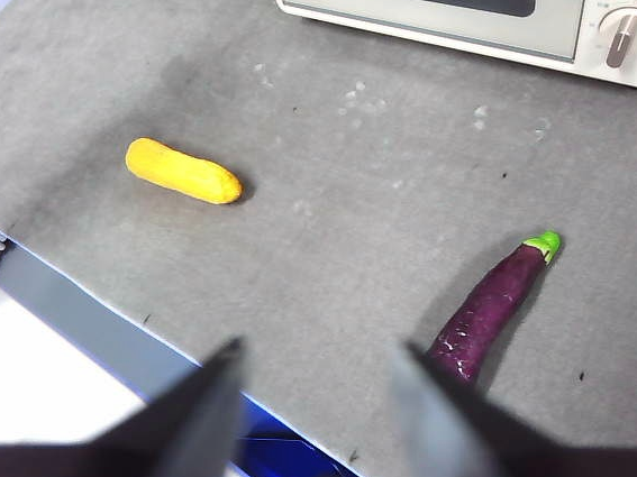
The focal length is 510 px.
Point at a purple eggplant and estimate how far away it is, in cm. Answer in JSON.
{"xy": [494, 305], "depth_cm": 34.0}
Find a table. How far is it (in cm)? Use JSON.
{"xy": [322, 162], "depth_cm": 47.1}
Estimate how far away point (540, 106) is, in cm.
43.0
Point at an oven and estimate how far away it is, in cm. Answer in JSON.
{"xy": [480, 16], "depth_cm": 40.8}
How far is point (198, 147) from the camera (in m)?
0.525
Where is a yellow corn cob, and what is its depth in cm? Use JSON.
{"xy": [181, 171], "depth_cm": 47.3}
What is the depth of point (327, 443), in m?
0.365
